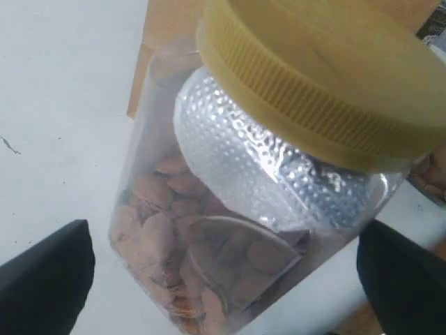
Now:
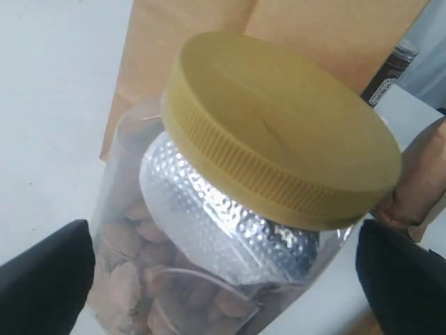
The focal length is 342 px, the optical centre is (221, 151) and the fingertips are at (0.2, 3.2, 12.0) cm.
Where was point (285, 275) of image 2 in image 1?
[331, 221]
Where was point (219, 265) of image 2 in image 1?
[259, 211]
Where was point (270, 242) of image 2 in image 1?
[316, 185]
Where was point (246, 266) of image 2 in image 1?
[288, 212]
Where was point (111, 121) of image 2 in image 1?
[137, 74]
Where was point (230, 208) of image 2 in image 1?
[273, 148]
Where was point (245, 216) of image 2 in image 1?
[290, 157]
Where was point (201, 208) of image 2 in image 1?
[241, 149]
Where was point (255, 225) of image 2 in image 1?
[300, 166]
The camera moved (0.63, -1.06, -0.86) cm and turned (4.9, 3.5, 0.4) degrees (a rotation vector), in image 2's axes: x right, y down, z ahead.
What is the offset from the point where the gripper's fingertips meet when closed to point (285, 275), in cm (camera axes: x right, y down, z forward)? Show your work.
Match in image 1: (331, 221)
Lens distortion: small
Corrected for the turn = (331, 221) rotated by (-4.9, -3.5, -0.4) degrees = (311, 250)
Parallax in x = 311 - 285 = 26 px
Pixels from centre = 311 - 221 = 90 px
Depth = (focal length × move right - pixels from centre × move ahead) / parallax = (342 × 0.63 - 90 × (-0.86)) / 26 = (215.46 - (-77.4)) / 26 = 292.86 / 26 = 11.3 cm
Right of the camera = (x - centre x) × depth / focal length = (285 - 221) × 11.3 / 342 = 2.1 cm
Down from the camera = (y - centre y) × depth / focal length = (275 - 151) × 11.3 / 342 = 4.1 cm
From the fingertips = (right, down, depth) - fingertips = (2.1, 4.1, 11.3) - (0.2, 3.2, 12.0) = (1.9, 0.9, -0.7) cm
Between the fingers? yes
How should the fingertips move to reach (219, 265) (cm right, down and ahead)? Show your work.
Match in image 1: (259, 211)
Lens distortion: small
Corrected for the turn = (259, 211) rotated by (-4.9, -3.5, -0.4) degrees = (239, 241)
Parallax in y = 241 - 265 = -24 px
Pixels from centre = 241 - 151 = 90 px
Depth = (focal length × move down - pixels from centre × move ahead) / parallax = (342 × (-1.06) - 90 × (-0.86)) / (-24) = (-362.52 - (-77.4)) / (-24) = -285.12 / (-24) = 11.9 cm
Right of the camera = (x - centre x) × depth / focal length = (219 - 221) × 11.9 / 342 = -0.1 cm
Down from the camera = (y - centre y) × depth / focal length = (265 - 151) × 11.9 / 342 = 4.0 cm
From the fingertips = (right, down, depth) - fingertips = (-0.1, 4.0, 11.9) - (0.2, 3.2, 12.0) = (-0.3, 0.8, -0.1) cm
Between the fingers? yes
